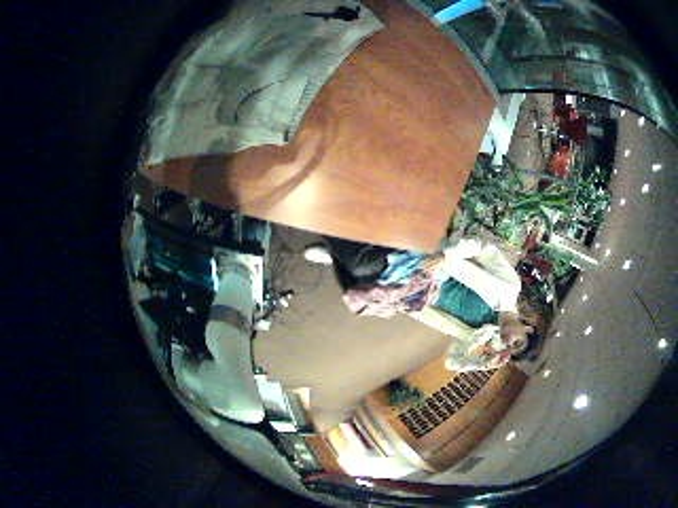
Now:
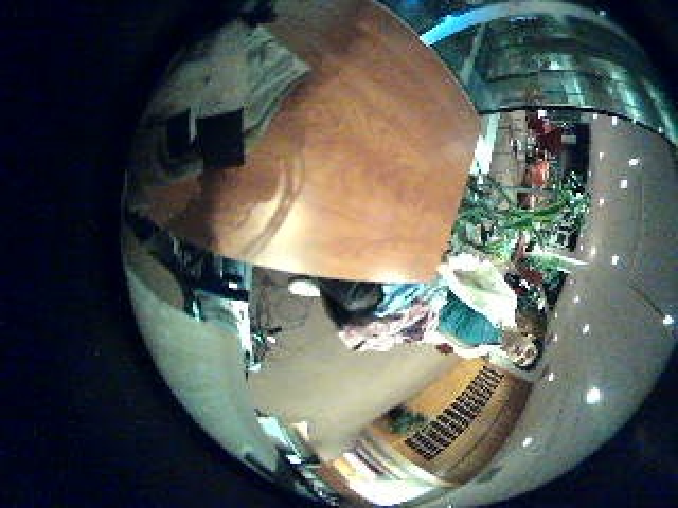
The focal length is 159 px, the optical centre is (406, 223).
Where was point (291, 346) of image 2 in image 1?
[301, 309]
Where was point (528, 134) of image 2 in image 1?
[554, 120]
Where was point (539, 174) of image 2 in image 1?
[562, 163]
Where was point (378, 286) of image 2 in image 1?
[383, 256]
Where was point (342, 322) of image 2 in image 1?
[347, 287]
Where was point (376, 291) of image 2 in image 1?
[381, 260]
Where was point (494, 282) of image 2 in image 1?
[496, 265]
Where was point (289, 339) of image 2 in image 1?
[300, 303]
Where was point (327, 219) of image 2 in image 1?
[335, 183]
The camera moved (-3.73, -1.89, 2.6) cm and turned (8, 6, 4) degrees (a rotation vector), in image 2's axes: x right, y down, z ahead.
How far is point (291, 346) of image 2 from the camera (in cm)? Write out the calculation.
Same point in image 1: (301, 309)
Lens distortion: too large to triangulate
Depth by eye ≈ 88.2 cm
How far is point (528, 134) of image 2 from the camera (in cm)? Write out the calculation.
Same point in image 1: (554, 120)
Lens distortion: too large to triangulate
Depth by eye ≈ 307.8 cm
